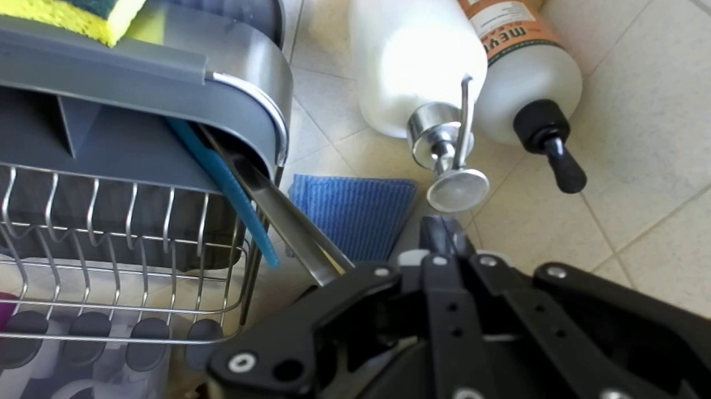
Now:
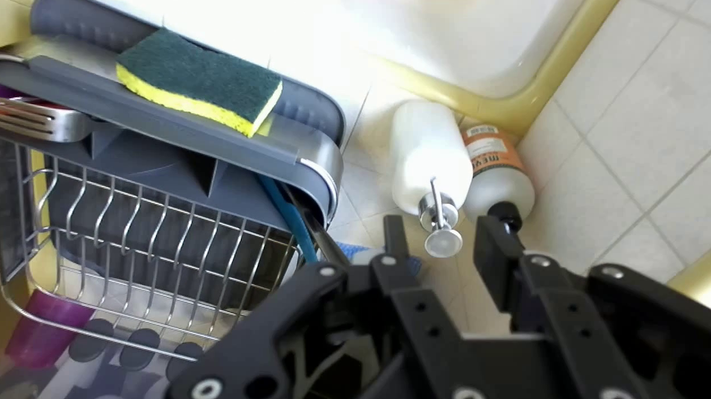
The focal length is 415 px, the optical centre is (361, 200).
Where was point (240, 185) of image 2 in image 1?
[130, 129]
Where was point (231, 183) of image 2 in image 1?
[112, 128]
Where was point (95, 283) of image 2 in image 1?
[6, 269]
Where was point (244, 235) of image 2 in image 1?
[177, 190]
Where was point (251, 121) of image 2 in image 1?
[103, 15]
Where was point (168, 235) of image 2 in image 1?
[75, 202]
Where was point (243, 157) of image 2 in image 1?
[106, 84]
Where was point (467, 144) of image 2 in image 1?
[472, 17]
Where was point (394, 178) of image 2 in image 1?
[364, 86]
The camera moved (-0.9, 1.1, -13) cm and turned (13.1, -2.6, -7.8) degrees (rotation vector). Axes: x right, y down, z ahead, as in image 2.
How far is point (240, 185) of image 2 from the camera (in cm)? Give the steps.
Match in image 1: (130, 129)
Lens distortion: small
Corrected for the turn = (130, 129) rotated by (-13.1, 2.6, 7.8) degrees = (163, 197)
Shift in x = 163 − 240 = -77 px
Pixels from centre = 163 − 361 = -198 px
Depth = (focal length × move right − pixels from centre × move ahead) ÷ shift = (415 × (-0.9) − (-198) × (-13)) ÷ (-77) = (-373.5 − 2574) ÷ (-77) = -2947.5 ÷ (-77) = 38.3 cm
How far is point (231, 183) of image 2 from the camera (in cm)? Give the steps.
Match in image 1: (112, 128)
Lens distortion: small
Corrected for the turn = (112, 128) rotated by (-13.1, 2.6, 7.8) degrees = (147, 194)
Shift in x = 147 − 231 = -84 px
Pixels from centre = 147 − 361 = -214 px
Depth = (focal length × move right − pixels from centre × move ahead) ÷ shift = (415 × (-0.9) − (-214) × (-13)) ÷ (-84) = (-373.5 − 2782) ÷ (-84) = -3155.5 ÷ (-84) = 37.6 cm
